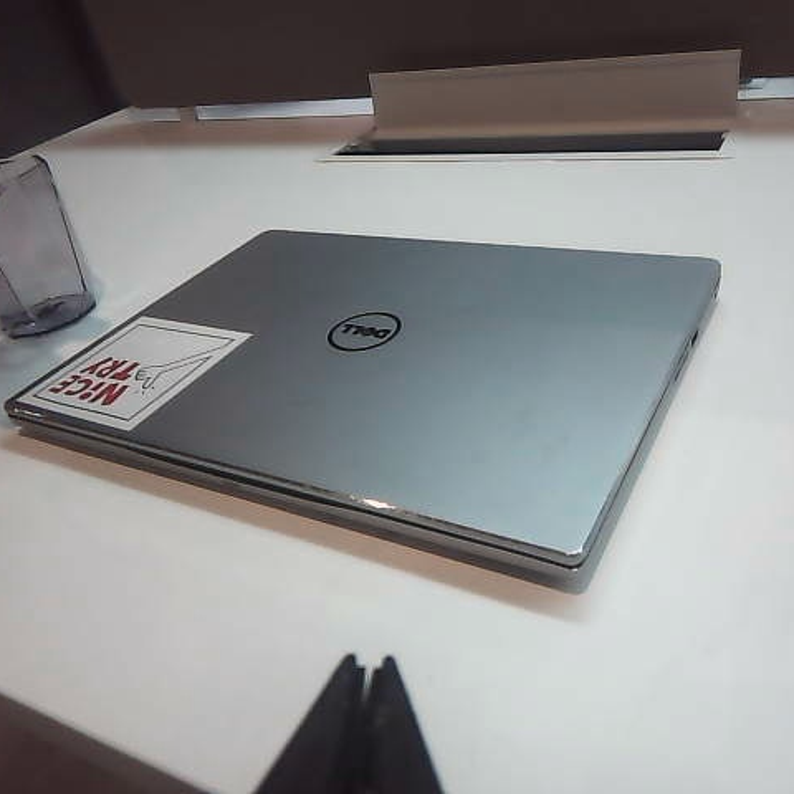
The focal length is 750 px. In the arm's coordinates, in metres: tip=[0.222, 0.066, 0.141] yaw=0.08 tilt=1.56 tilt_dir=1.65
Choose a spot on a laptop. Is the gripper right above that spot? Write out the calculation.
Laptop: pixel (432, 381)
Spot straight below the gripper: below the picture
Offset right in the picture ≈ -0.014 m
Offset up in the picture ≈ 0.242 m
Picture right, in the arm's axes = (cos(yaw), sin(yaw)) = (cos(0.08), sin(0.08)) = (0.997, 0.080)
Picture up, in the arm's axes = (-sin(yaw), cos(yaw)) = (-0.080, 0.997)
Move = offset right × picture right + offset up × picture up = -0.014 × (0.997, 0.080) + 0.242 × (-0.080, 0.997) = (-0.033, 0.240) m
Target = tip + move = (0.222, 0.066) + (-0.033, 0.240) = (0.189, 0.306) m
Distance to move = √((-0.033)² + 0.240²) = 0.242 m
Lined up (within 0.02 m)? 0.242 ≥ 0.02, so no
